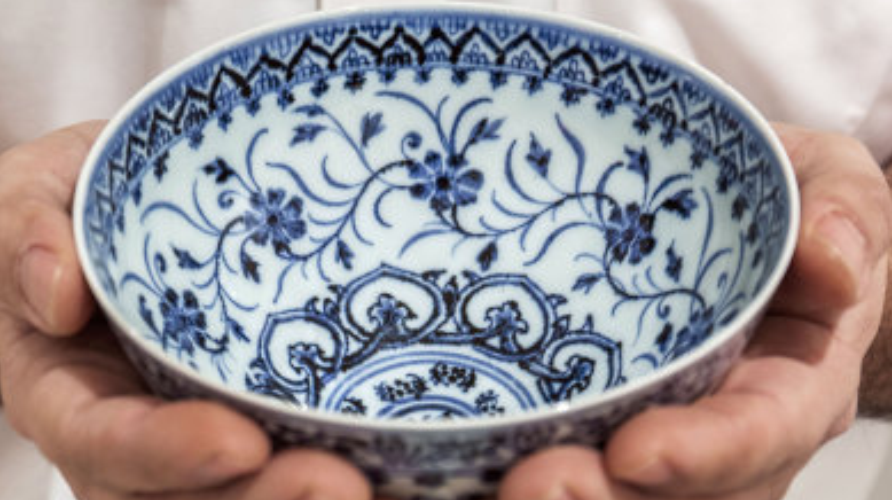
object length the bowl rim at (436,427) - 14.3 centimetres
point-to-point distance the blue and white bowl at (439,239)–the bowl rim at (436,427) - 14.8 centimetres
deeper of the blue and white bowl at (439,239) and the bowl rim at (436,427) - the blue and white bowl
